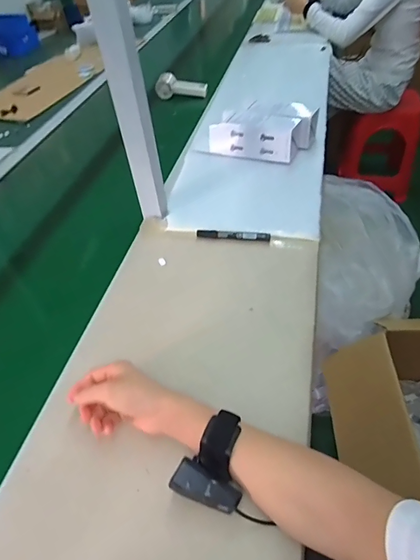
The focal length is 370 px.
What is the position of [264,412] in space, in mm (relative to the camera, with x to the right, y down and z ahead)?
(101, 248, 682)

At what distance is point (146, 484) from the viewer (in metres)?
0.411

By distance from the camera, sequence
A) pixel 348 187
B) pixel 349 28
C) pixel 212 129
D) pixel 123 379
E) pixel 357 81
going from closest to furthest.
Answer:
pixel 123 379
pixel 212 129
pixel 348 187
pixel 349 28
pixel 357 81

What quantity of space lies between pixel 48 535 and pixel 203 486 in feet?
0.579

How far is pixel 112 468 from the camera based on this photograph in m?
0.430

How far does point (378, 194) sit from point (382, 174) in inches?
39.99

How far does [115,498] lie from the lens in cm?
40.8

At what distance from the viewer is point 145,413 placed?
1.334 ft

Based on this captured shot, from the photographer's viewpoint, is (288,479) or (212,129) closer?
(288,479)

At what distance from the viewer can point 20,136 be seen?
1.036 metres

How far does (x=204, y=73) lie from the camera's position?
7.588 feet

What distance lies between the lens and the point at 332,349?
0.988 m

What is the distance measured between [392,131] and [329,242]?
0.895m

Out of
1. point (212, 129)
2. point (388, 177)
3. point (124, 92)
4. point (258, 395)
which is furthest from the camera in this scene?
point (388, 177)

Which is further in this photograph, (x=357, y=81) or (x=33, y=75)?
(x=357, y=81)

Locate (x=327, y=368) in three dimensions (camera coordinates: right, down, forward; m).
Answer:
(0.290, 0.217, 0.901)

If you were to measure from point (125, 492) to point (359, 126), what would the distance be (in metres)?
1.788

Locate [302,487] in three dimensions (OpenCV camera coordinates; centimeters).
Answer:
(8.9, 20.1, 35.2)

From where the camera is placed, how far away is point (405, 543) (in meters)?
0.285

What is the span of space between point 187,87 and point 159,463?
1052mm

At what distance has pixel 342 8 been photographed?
159.9 centimetres

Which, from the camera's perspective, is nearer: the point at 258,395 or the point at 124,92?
the point at 124,92

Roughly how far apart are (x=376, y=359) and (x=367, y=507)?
56.7 cm
